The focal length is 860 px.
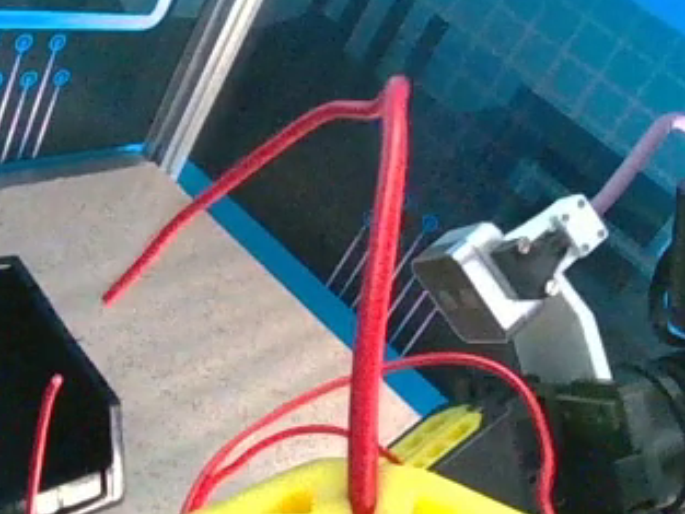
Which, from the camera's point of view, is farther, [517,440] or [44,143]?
[44,143]

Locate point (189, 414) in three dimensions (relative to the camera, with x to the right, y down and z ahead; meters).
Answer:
(-0.120, 0.122, 0.678)

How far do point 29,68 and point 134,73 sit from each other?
13.2cm

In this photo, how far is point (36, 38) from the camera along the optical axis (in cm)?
74.7

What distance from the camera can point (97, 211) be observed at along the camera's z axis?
82.2 centimetres

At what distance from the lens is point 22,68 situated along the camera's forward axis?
0.76 meters

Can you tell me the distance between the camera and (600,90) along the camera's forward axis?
2.374 ft

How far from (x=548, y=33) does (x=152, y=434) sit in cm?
46.9

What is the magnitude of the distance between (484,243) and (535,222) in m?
0.02

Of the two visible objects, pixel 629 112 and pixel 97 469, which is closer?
pixel 97 469

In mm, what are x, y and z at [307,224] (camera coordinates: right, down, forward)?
(-38, -37, 923)

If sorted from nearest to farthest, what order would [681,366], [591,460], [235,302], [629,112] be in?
[591,460] → [681,366] → [629,112] → [235,302]

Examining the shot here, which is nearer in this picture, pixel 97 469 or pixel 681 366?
pixel 681 366

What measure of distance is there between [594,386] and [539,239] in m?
0.06

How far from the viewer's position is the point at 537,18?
2.422 feet

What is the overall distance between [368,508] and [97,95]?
84.2cm

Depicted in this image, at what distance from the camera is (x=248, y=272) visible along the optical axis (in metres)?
0.86

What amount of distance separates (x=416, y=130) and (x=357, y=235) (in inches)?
5.19

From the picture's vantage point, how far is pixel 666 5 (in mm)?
678

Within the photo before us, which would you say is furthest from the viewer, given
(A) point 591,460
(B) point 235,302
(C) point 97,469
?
(B) point 235,302

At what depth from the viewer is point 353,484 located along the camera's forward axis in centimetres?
8.4

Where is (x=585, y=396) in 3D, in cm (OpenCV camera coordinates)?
(8.9, 5.1, 31.3)

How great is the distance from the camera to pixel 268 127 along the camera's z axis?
3.034ft
